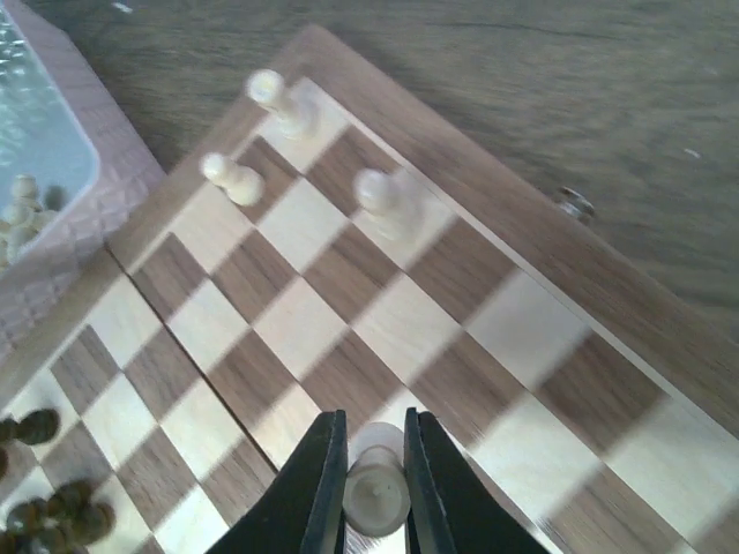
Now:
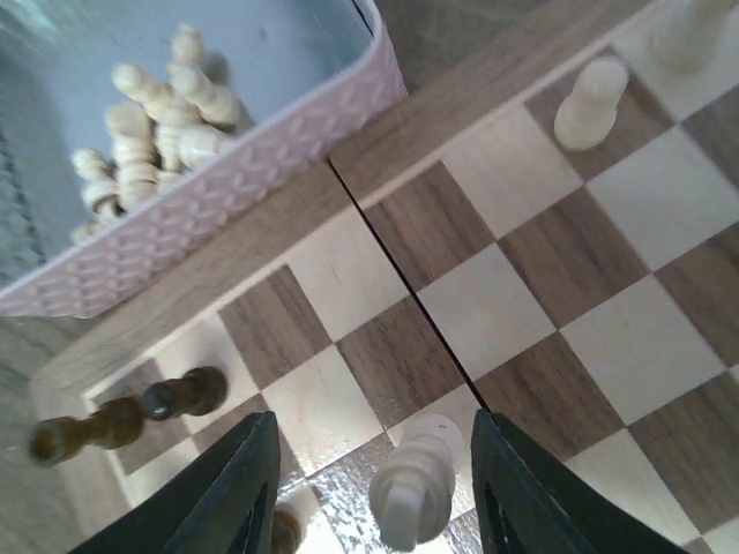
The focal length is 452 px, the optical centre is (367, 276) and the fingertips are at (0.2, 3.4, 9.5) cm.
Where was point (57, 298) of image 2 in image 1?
out of view
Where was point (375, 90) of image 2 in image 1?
[118, 196]
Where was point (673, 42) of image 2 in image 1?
[290, 126]
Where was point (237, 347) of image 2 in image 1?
[63, 390]
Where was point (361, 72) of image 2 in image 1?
[93, 190]
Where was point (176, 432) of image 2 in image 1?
[28, 464]
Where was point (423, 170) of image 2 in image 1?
[162, 240]
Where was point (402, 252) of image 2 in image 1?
[156, 297]
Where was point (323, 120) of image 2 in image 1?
[88, 223]
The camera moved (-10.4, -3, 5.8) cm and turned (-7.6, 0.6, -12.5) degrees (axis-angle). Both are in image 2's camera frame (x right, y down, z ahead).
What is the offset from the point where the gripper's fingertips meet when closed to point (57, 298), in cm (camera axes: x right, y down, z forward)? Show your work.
Match in image 1: out of view, so can't triangulate
Estimated depth ≈ 16.1 cm
Right of the camera ≈ -11.2 cm
Down from the camera ≈ 0.8 cm
Offset = (right, down, depth) - fingertips = (-11.2, 0.8, 16.1) - (0.2, 3.4, 9.5) = (-11.4, -2.6, 6.6) cm
Between the fingers? no
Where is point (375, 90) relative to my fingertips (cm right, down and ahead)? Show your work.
Match in image 1: (118, 196)
Lens distortion: small
With the camera's turn undone = (118, 196) rotated by (7.6, -0.6, 12.5) degrees = (132, 76)
Disparity in x = 132 - 375 = -243 px
Pixels from centre = 132 - 367 = -235 px
Depth = (focal length · move right - pixels from centre · move ahead) / disparity = (452 · (-10.4) - (-235) · 5.8) / (-243) = (-4700.8 - (-1363)) / (-243) = -3337.8 / (-243) = 13.7 cm
Right of the camera = (x - centre x) · depth / focal length = (375 - 367) · 13.7 / 452 = 0.2 cm
Down from the camera = (y - centre y) · depth / focal length = (90 - 276) · 13.7 / 452 = -5.6 cm
Offset = (right, down, depth) - fingertips = (0.2, -5.6, 13.7) - (0.2, 3.4, 9.5) = (0.0, -9.0, 4.2) cm
Between the fingers? no
